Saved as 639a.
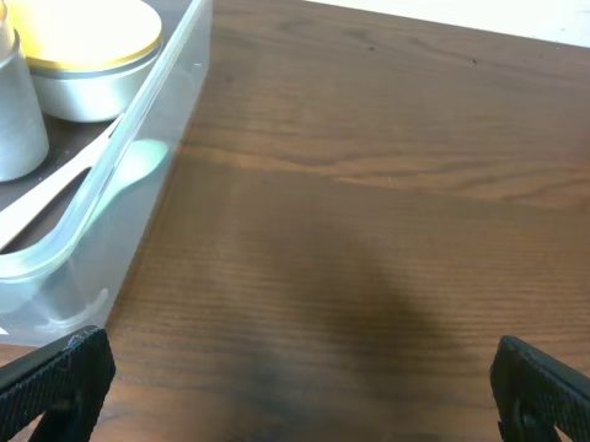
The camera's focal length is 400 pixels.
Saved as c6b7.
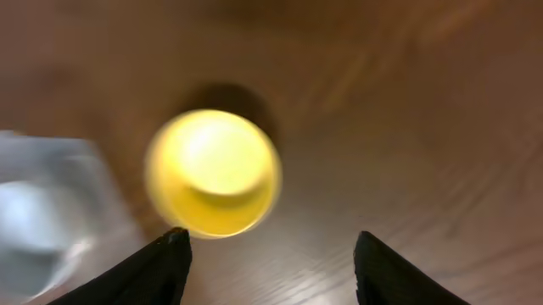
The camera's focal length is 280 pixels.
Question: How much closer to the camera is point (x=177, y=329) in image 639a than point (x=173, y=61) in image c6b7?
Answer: 6.0 cm

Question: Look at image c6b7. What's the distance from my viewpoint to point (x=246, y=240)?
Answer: 29.5 cm

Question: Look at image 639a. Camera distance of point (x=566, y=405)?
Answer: 6.9 cm

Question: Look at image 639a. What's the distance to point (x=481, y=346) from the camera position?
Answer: 24.1 cm

